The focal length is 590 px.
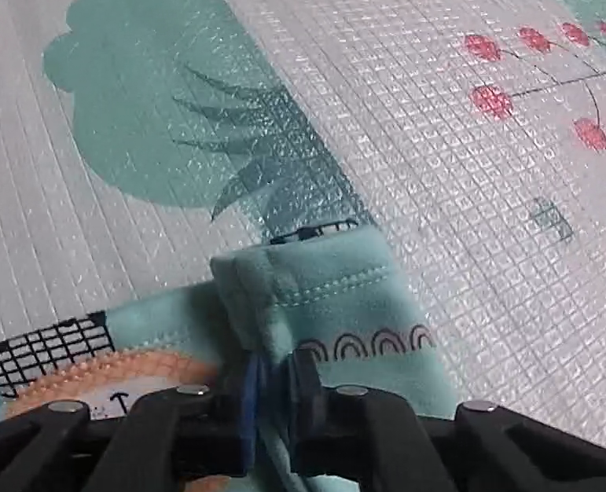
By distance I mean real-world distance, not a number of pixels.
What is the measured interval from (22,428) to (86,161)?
5.31 inches

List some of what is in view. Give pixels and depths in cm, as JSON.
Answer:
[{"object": "patterned foam play mat", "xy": [347, 37], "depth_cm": 27.0}]

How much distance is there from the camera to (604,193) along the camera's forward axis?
0.861ft

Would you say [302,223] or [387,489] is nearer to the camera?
[387,489]

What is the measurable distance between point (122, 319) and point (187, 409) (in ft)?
0.23

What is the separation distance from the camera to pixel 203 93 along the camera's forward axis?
0.23 metres

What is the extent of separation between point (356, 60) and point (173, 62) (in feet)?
0.28

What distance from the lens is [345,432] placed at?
0.314ft

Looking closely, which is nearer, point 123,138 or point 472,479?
point 472,479

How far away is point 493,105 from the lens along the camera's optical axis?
27.3cm

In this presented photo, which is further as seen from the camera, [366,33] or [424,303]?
[366,33]

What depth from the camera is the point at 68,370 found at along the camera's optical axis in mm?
147

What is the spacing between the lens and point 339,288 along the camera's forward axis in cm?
15.8

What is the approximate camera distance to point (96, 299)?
172 mm

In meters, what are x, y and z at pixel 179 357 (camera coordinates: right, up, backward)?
(-0.034, -0.031, -0.157)

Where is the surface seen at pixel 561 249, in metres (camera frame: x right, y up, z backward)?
(0.111, -0.002, -0.233)

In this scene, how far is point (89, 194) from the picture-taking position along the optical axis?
0.625 feet

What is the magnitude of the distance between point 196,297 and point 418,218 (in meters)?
0.10
